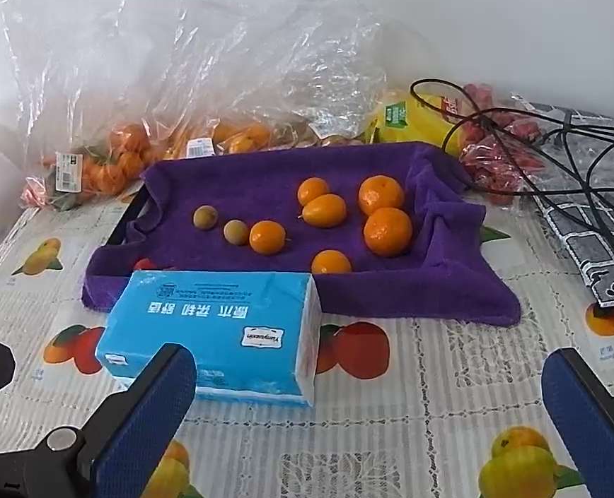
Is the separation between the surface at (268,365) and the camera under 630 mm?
Yes
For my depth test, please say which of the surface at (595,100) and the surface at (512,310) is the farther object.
The surface at (595,100), it's more distant.
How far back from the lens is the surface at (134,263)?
Roughly 429 mm from the viewpoint.
